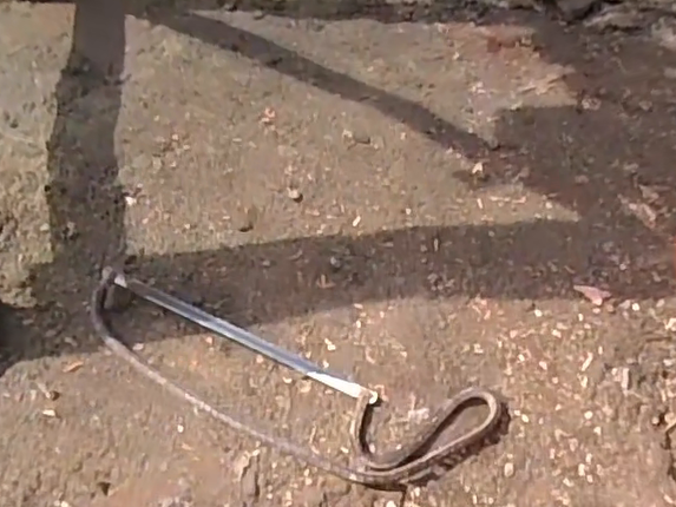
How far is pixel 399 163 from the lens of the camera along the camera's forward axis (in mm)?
880

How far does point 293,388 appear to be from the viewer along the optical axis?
0.683m

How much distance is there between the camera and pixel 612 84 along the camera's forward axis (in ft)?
3.384

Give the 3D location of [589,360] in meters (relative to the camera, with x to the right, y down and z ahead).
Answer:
(0.265, 0.113, 0.736)

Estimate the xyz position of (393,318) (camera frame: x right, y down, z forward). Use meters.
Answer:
(0.058, 0.069, 0.736)

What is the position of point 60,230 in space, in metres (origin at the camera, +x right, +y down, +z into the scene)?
(-0.304, -0.025, 0.765)

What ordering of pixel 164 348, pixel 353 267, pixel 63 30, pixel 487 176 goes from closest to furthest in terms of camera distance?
pixel 164 348 < pixel 353 267 < pixel 487 176 < pixel 63 30

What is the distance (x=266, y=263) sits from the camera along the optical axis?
0.769 meters

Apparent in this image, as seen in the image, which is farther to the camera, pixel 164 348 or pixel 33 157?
pixel 33 157

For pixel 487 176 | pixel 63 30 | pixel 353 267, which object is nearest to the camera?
pixel 353 267

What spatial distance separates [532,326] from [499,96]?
0.393 m

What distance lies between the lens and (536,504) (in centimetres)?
64.8

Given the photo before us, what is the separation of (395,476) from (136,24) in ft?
2.448

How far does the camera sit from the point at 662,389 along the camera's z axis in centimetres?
76.7

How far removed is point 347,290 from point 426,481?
213 mm

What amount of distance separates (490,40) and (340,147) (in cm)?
34.8

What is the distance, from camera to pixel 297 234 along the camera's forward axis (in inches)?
31.35

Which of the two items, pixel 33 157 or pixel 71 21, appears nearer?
pixel 33 157

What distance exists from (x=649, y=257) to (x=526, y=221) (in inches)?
5.94

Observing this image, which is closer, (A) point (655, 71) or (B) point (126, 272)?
(B) point (126, 272)

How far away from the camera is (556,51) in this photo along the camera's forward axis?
3.493 ft

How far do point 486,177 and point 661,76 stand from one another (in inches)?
15.34

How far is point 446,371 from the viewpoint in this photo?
70.5cm
